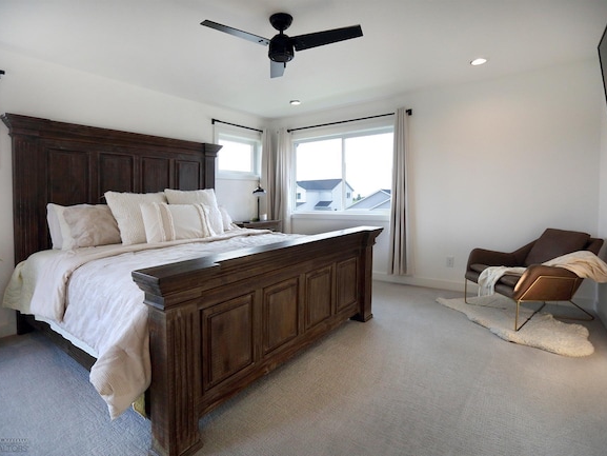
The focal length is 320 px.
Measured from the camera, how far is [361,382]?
6.62 ft

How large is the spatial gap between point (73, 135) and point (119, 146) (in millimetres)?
430

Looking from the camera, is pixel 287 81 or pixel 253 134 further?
pixel 253 134

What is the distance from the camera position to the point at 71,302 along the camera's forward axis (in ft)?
6.29

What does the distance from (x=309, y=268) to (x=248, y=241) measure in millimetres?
847

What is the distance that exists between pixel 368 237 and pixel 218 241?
1.40 metres

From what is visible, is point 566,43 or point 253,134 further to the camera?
point 253,134

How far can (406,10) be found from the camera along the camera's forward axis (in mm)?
2259

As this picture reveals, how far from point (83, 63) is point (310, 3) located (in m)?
2.29

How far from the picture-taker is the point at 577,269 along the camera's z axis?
8.80 ft

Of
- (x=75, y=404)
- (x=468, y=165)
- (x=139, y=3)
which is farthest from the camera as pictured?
(x=468, y=165)

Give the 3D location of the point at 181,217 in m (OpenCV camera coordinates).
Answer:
(-1.15, -0.10, 2.97)

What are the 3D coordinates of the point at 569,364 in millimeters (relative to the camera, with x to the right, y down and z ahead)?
(1854, 955, 2257)

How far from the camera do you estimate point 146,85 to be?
3.61 metres

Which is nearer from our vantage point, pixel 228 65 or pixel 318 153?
pixel 228 65

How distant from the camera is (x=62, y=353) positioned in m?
2.39

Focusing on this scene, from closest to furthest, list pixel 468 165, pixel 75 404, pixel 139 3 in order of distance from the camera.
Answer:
pixel 75 404 < pixel 139 3 < pixel 468 165

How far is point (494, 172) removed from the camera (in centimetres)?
374

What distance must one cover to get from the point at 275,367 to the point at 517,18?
3.03 meters

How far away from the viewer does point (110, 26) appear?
7.84 feet

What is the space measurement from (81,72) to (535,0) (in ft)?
12.8

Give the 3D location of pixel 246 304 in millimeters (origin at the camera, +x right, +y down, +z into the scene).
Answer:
(-322, 434, 1789)

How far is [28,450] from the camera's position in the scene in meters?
1.45
